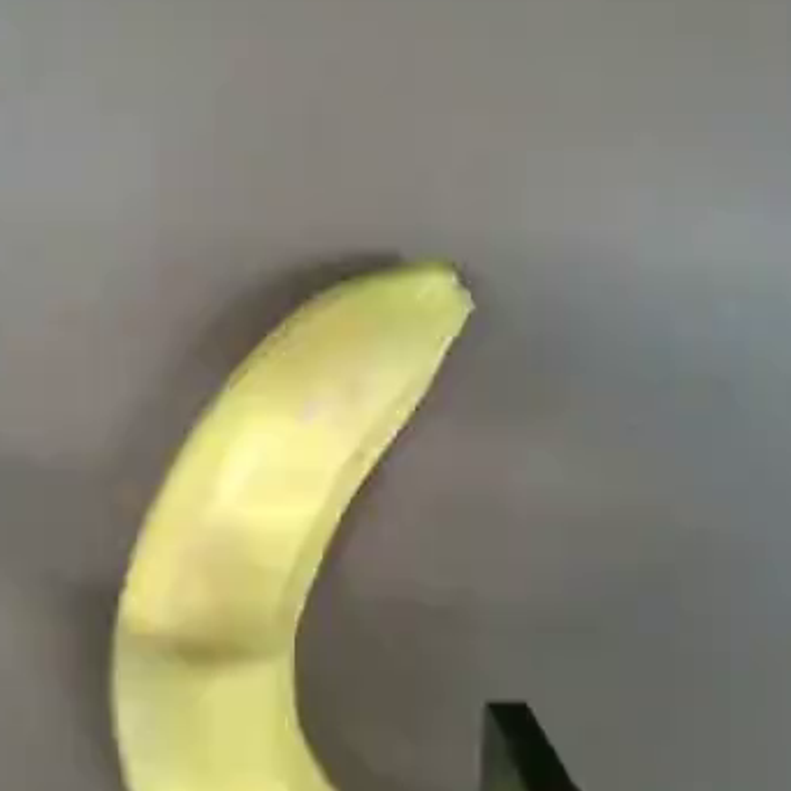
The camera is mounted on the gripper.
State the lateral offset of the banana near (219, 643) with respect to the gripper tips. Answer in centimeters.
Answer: 0.3 cm to the left
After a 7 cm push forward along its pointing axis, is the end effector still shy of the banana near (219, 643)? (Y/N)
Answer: N
